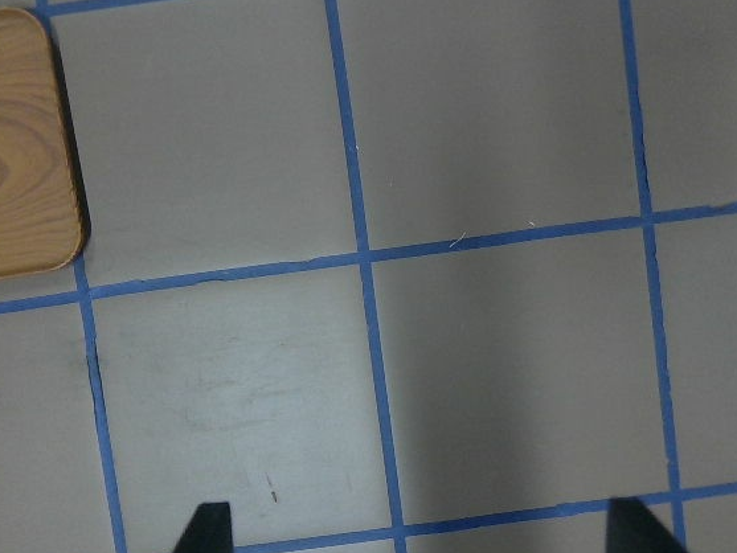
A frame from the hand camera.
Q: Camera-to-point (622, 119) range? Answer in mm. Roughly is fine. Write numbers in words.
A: Five hundred seventeen millimetres.
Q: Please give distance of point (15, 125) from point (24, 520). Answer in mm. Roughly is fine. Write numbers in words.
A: Three hundred forty-two millimetres.
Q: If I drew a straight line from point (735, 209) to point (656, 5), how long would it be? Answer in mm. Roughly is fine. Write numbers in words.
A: One hundred eighty-three millimetres.
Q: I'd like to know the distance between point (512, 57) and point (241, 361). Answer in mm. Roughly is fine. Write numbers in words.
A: Three hundred forty-five millimetres.
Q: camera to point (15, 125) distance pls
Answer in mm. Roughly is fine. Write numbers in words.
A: Five hundred nineteen millimetres.
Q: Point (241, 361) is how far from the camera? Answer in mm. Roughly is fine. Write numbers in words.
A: Five hundred twenty-five millimetres.
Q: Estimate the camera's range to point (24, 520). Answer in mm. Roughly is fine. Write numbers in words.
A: Five hundred twenty-nine millimetres.
